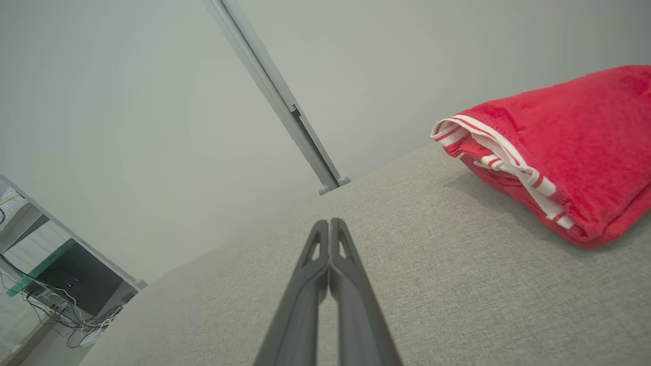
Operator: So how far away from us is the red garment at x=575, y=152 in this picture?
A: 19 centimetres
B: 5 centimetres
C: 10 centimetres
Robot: A
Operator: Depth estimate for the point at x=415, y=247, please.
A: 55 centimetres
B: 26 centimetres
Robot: B
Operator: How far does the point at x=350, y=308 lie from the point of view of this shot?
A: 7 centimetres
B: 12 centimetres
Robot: A
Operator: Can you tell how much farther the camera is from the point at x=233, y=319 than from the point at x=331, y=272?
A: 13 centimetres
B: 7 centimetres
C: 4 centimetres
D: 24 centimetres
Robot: D
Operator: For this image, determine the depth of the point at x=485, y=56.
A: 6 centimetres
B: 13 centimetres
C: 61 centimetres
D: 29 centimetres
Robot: C
